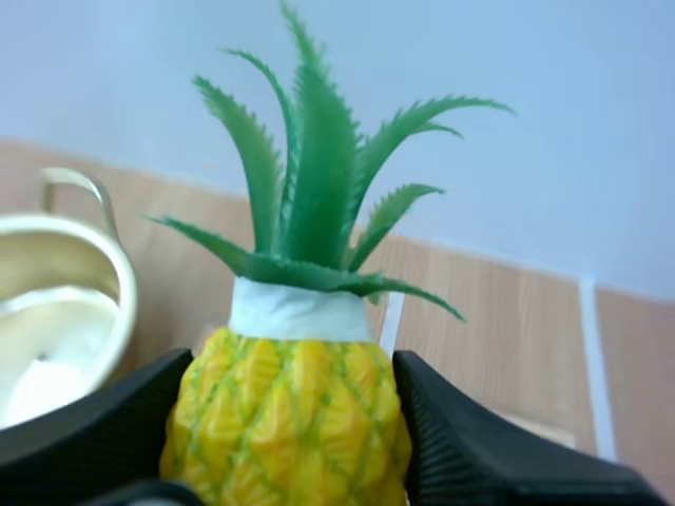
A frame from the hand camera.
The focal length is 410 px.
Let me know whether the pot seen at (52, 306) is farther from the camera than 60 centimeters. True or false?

false

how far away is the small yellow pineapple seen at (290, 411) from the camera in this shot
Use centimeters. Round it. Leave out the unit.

8

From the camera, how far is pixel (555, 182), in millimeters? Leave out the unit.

294

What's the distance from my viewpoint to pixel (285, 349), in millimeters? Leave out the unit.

93

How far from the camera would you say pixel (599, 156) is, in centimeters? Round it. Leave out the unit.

27

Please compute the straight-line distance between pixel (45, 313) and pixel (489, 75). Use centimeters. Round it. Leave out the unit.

36

